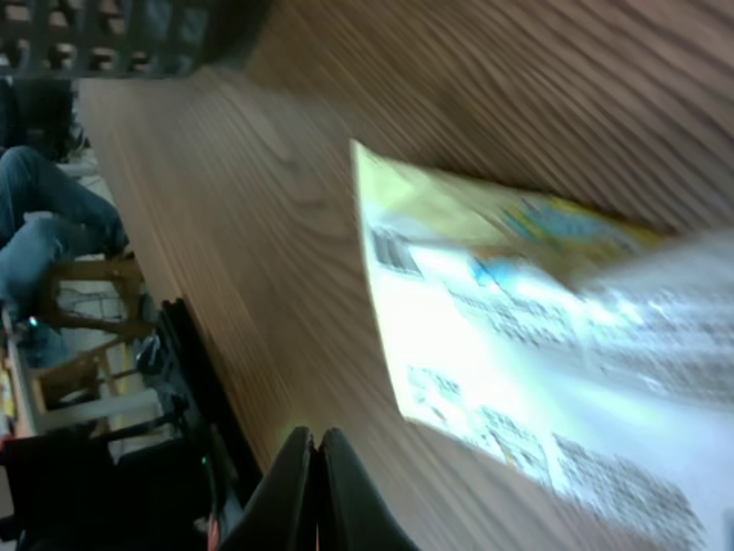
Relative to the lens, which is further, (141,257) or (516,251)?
(141,257)

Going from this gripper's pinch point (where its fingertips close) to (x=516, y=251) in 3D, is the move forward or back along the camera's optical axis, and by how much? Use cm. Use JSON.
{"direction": "forward", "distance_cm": 10.1}

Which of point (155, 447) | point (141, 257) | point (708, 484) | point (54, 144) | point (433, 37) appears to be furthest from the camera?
point (54, 144)

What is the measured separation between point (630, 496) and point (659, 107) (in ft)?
0.434

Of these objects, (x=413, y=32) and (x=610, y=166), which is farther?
(x=413, y=32)

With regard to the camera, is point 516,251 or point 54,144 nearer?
point 516,251

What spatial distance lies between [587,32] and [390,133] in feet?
0.317

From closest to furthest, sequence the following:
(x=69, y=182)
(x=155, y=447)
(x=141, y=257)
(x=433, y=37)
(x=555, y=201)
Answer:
1. (x=555, y=201)
2. (x=433, y=37)
3. (x=155, y=447)
4. (x=141, y=257)
5. (x=69, y=182)

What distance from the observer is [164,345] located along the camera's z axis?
428mm

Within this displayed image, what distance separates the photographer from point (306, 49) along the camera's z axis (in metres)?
0.291

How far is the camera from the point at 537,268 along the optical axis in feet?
0.614

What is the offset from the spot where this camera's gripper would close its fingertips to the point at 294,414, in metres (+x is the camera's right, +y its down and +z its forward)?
(-0.040, 0.060, 0.240)

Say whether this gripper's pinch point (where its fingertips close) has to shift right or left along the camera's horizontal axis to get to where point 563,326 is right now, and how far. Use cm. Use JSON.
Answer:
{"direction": "right", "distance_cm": 7.9}

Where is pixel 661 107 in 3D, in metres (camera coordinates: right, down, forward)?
(0.094, -0.054, 0.169)

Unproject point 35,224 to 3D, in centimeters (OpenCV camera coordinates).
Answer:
(-114.7, -17.8, 160.1)

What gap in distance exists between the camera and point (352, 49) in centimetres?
26.4

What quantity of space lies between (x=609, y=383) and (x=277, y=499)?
14.9 centimetres

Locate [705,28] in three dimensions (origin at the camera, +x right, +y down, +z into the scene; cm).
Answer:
(10.1, -7.5, 16.0)

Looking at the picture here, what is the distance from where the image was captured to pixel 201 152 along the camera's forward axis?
15.71 inches

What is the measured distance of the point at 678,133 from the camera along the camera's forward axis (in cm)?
16.7

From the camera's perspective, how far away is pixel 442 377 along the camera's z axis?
231 mm

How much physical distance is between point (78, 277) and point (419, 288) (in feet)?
6.206

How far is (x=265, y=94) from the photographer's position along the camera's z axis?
326 mm

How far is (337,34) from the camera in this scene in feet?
0.892

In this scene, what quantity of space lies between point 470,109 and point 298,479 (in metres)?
0.187

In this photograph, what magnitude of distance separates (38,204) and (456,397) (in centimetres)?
208.8

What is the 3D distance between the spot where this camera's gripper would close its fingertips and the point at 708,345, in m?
0.130
